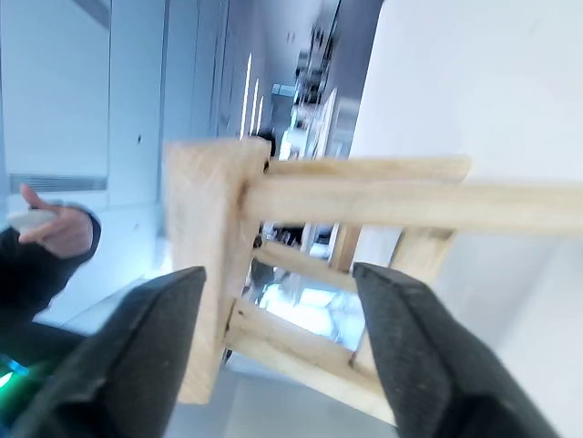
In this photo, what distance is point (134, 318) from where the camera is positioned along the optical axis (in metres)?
0.062

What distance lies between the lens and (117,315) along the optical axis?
64 millimetres

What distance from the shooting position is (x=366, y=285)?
0.093 meters

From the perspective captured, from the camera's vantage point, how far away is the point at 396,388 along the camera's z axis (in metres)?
0.071

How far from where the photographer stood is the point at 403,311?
0.068 meters

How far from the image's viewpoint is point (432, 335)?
60 mm

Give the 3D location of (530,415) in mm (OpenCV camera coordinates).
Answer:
(41, 30, 46)

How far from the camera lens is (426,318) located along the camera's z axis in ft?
0.207

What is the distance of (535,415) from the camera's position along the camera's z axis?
4.6 cm

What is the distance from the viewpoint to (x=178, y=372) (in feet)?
0.274
